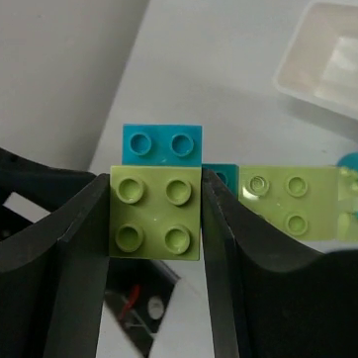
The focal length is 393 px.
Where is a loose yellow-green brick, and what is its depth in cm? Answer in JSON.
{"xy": [292, 203], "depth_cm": 17.4}
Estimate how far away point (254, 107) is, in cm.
47.7
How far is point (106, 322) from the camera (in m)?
0.599
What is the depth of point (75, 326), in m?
0.085
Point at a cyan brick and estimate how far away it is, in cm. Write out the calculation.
Location: (163, 141)
Endpoints: (123, 143), (202, 145)
Size in pixels = √((202 - 123)² + (145 - 143)²) = 79 px
Real size ≈ 3.2 cm
Depth = focal length × real size / size in pixels = 393 × 3.2 / 79 = 15.9 cm
